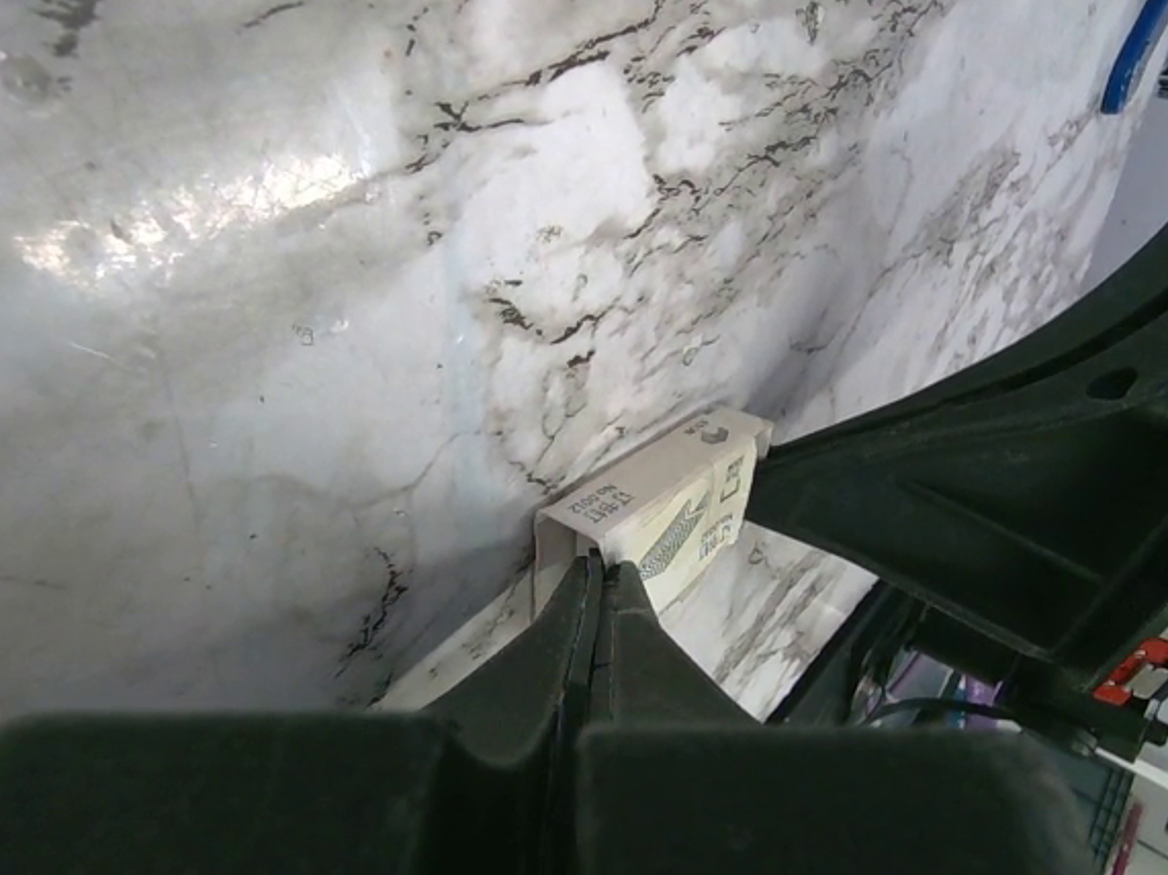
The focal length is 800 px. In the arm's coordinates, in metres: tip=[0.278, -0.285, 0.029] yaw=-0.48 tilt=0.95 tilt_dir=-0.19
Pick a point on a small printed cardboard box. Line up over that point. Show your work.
Small printed cardboard box: at (663, 508)
Going straight down, the gripper lands at: (549, 547)
Gap right in the image ≈ 0.017 m
Gap up in the image ≈ 0.007 m
Image right, in the arm's axes = (cos(yaw), sin(yaw)) = (cos(-0.48), sin(-0.48)) = (0.887, -0.462)
Image up, in the arm's axes = (-sin(yaw), cos(yaw)) = (0.462, 0.887)
Move = gap right × image right + gap up × image up = 0.017 × (0.887, -0.462) + 0.007 × (0.462, 0.887) = (0.018, -0.002) m
New position = tip + move = (0.278, -0.285) + (0.018, -0.002) = (0.296, -0.287) m
Distance to move = √(0.018² + (-0.002)²) = 0.018 m
Lined up already (within 0.02 m)? 0.018 < 0.02, so yes
